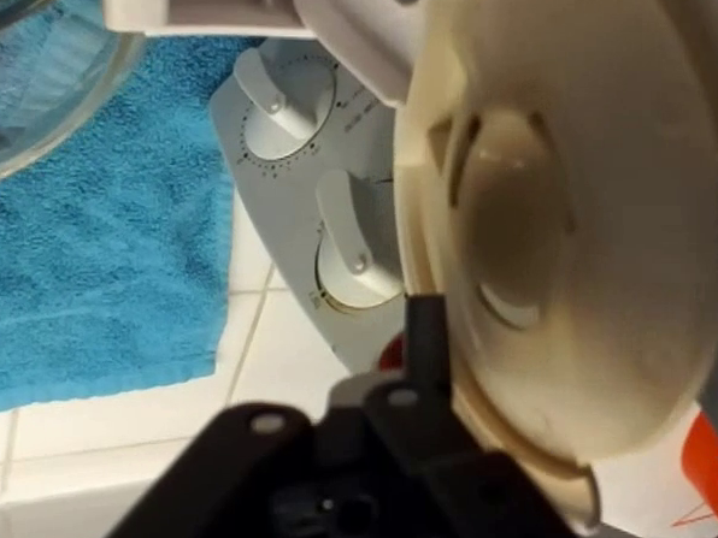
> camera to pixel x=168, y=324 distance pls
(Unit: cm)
44.2cm
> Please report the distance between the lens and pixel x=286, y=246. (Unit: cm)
28.8cm
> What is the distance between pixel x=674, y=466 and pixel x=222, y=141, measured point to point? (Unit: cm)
20.3cm
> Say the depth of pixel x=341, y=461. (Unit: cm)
12.0cm
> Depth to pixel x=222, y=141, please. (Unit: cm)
33.1cm
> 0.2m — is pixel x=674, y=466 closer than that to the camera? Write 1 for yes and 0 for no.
0
